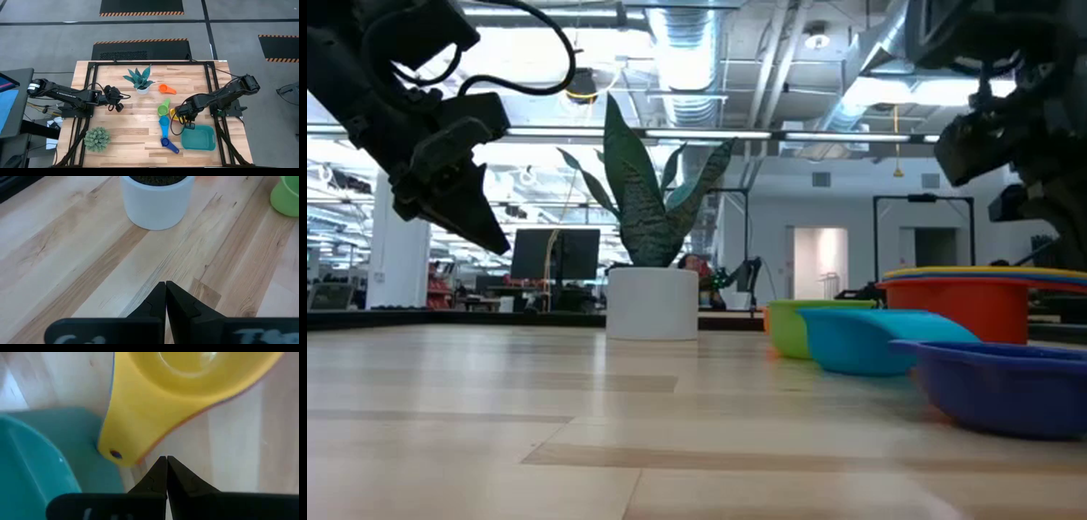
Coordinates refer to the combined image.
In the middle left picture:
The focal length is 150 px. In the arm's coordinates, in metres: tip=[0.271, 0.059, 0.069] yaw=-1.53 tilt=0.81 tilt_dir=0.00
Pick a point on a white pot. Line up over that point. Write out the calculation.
White pot: pixel (156, 199)
Going straight down, the gripper lands at: (156, 307)
Offset right in the picture: about -0.002 m
Offset up in the picture: about 0.111 m
Picture right, in the arm's axes = (cos(yaw), sin(yaw)) = (cos(-1.53), sin(-1.53)) = (0.041, -0.999)
Picture up, in the arm's axes = (-sin(yaw), cos(yaw)) = (0.999, 0.041)
Move = offset right * picture right + offset up * picture up = -0.002 * (0.041, -0.999) + 0.111 * (0.999, 0.041) = (0.111, 0.007) m
Goal = tip + move = (0.271, 0.059) + (0.111, 0.007) = (0.382, 0.066) m
Distance to move = sqrt(0.111^2 + 0.007^2) = 0.111 m
Lined up before moving (within 0.02 m)? 0.111 >= 0.02, so no
